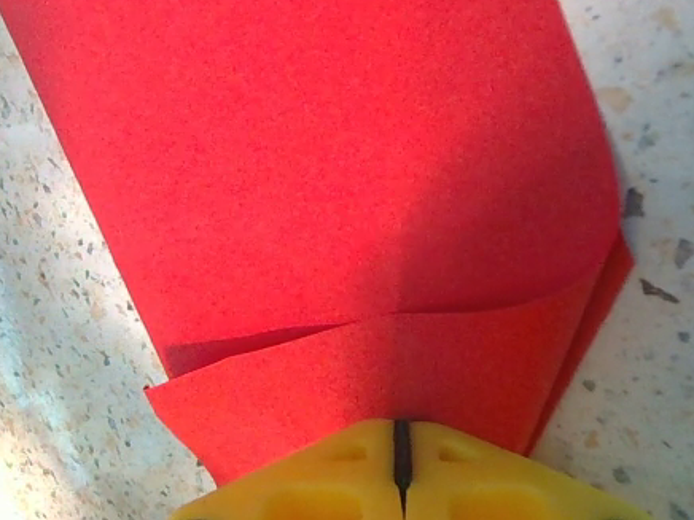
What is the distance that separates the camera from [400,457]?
79mm

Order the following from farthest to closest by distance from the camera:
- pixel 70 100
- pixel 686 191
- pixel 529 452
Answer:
pixel 70 100 > pixel 529 452 > pixel 686 191

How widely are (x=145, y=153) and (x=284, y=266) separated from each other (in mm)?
34

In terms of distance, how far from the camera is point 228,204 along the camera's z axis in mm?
104

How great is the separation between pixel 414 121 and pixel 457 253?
0.018 meters

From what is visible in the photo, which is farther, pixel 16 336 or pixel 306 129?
pixel 16 336

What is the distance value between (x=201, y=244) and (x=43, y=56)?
5.0 cm

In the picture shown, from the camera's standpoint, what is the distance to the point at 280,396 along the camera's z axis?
110 mm

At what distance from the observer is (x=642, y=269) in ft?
0.217

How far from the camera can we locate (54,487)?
0.185m

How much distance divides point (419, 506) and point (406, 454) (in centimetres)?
1.3

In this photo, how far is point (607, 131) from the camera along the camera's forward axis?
0.064 meters

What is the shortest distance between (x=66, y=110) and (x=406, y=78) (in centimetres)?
7.7

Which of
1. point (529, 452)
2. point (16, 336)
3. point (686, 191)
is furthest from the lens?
point (16, 336)

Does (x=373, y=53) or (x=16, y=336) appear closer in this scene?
(x=373, y=53)

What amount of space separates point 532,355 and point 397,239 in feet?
0.076

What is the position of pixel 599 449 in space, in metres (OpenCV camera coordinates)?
(0.031, 0.024, 0.076)

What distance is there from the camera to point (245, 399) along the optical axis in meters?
0.117

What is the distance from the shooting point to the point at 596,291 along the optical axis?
0.070 meters

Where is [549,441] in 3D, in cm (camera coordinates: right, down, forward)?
(2.6, 2.4, 8.0)

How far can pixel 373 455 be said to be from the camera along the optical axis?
0.080m

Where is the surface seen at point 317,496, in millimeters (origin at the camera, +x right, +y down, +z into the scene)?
(-3, 27, 72)

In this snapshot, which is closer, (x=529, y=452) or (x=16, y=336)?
(x=529, y=452)
